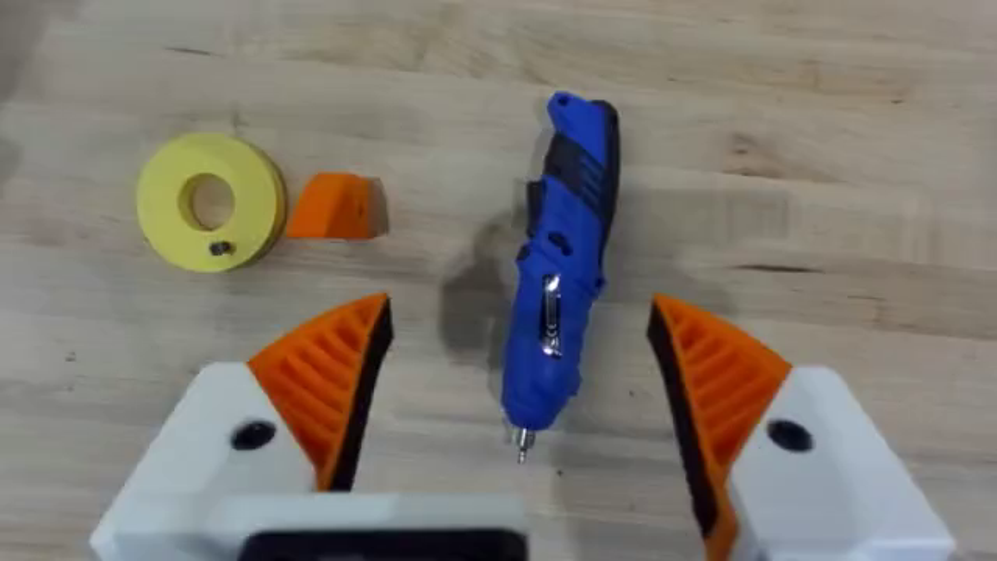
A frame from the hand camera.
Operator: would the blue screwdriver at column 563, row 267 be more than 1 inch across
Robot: yes
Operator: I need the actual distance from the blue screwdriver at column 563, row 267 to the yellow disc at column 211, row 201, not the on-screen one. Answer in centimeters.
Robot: 23.4 centimeters
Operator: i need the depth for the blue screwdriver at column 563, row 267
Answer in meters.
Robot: 0.333 meters
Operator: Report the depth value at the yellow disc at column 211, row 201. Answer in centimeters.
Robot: 37.3 centimeters
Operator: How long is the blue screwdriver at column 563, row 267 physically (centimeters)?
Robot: 20.1 centimeters
